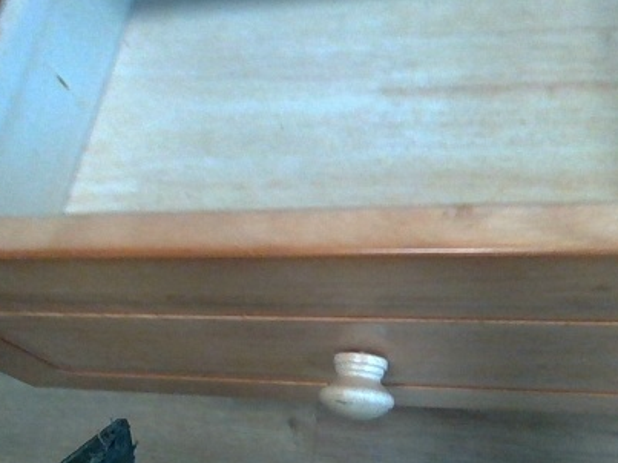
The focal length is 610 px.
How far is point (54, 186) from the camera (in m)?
0.298
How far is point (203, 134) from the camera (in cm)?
31.5
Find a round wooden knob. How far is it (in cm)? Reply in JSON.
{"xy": [356, 394], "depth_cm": 19.3}
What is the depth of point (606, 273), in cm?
14.0
